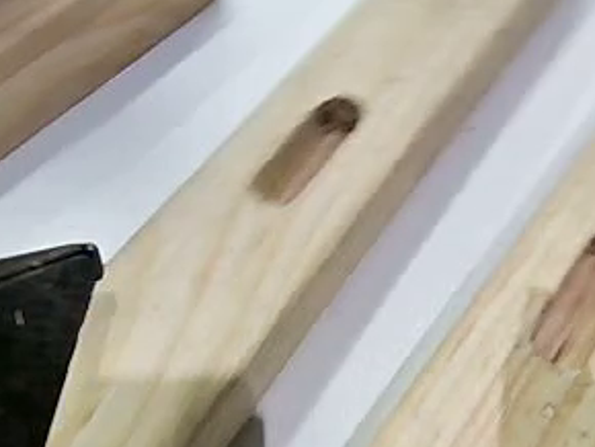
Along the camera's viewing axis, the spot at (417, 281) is one hundred forty-five millimetres out.
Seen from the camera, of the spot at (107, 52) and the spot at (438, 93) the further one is the spot at (107, 52).
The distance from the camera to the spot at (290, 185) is one hundred forty millimetres.
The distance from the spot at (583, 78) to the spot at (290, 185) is ninety-one millimetres.
